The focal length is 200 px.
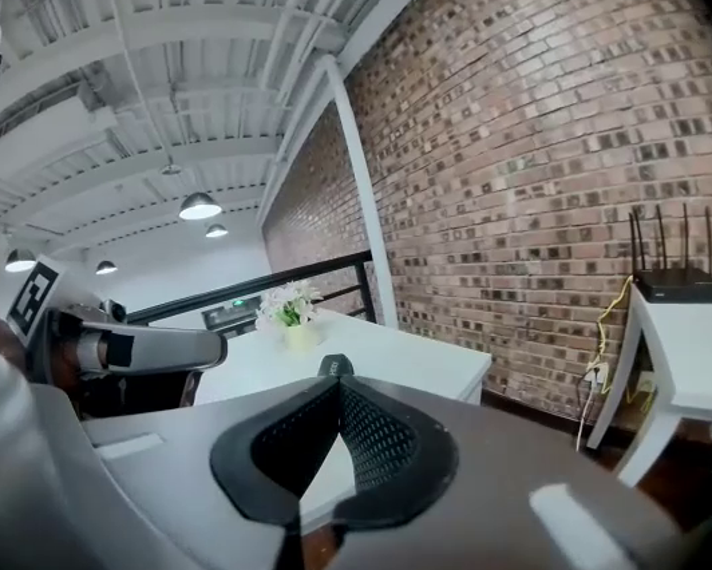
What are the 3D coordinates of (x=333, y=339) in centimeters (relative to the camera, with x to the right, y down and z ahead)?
(-6.6, 16.5, 59.8)

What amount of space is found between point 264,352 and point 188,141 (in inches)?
123.82

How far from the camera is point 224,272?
16.639 feet

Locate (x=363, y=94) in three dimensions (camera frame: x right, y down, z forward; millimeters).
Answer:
(80, -1342, 1101)

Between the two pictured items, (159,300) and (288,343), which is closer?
(288,343)

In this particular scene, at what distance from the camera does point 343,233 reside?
1.868m

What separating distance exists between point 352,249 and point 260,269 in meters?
4.763

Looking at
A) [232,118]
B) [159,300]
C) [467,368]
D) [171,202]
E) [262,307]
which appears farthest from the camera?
[159,300]

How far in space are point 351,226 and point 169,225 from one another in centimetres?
570.6

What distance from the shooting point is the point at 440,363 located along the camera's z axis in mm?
377

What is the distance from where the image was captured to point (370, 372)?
1.309 ft

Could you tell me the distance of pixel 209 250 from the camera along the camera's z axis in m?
4.801

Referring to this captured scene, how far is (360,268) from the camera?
144.4 cm

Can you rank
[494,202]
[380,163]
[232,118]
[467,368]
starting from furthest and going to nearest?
[232,118] > [380,163] > [494,202] > [467,368]

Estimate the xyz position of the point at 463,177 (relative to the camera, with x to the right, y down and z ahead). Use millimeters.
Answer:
(515, -501, 832)

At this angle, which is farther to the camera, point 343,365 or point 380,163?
point 380,163

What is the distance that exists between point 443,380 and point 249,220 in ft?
20.885

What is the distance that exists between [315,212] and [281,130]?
5.053 ft

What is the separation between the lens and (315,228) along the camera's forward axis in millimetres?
2363

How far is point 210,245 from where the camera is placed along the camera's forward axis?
481.0cm

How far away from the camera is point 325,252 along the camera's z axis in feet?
7.505

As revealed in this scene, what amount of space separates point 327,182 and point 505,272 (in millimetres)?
1695

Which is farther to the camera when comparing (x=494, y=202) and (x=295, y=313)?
(x=494, y=202)
